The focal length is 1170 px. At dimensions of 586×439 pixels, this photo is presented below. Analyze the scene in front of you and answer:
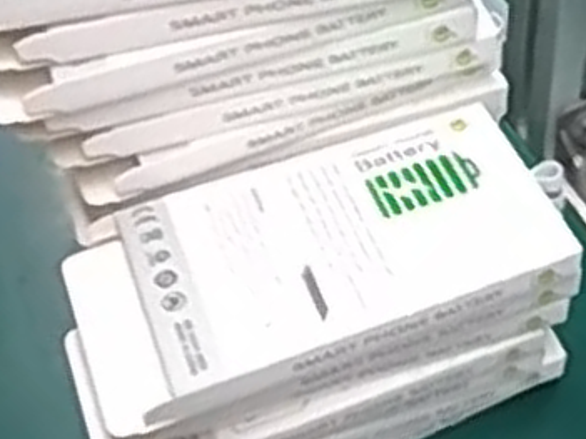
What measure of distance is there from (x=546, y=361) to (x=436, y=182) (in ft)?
0.273

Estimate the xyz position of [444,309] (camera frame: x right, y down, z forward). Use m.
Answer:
(0.047, 0.028, 0.361)

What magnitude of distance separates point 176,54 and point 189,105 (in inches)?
0.90

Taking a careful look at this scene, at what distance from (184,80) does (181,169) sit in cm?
3.8

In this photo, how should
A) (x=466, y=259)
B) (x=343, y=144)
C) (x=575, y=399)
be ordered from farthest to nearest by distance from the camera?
(x=575, y=399) → (x=343, y=144) → (x=466, y=259)

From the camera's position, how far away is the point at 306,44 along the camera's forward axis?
37.4cm

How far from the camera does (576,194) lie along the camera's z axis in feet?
1.637

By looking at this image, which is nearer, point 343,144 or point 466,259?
point 466,259

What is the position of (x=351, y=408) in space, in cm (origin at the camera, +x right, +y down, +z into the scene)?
(1.9, 6.2, 39.0)

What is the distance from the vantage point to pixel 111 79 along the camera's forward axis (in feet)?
1.196

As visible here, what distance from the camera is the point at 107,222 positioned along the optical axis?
1.307 ft

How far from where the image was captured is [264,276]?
1.216 feet

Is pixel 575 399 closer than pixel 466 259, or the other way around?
pixel 466 259

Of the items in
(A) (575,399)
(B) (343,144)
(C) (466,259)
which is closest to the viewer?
(C) (466,259)

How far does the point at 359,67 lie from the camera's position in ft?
1.271

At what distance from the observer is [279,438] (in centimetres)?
38.9

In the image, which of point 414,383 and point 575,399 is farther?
point 575,399

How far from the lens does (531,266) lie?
362mm

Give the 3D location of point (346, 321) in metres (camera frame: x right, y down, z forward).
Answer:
(0.016, 0.031, 0.354)

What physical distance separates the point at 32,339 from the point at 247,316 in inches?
5.27

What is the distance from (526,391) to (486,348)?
6.2cm

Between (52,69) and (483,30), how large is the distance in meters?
0.140

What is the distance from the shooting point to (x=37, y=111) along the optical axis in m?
0.364
